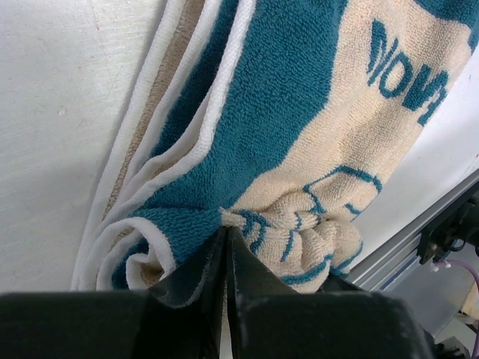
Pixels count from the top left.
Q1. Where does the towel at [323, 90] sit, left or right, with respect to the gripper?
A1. right

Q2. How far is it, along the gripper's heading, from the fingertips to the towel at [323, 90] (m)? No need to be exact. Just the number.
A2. 0.03

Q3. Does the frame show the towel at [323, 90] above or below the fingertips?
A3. above

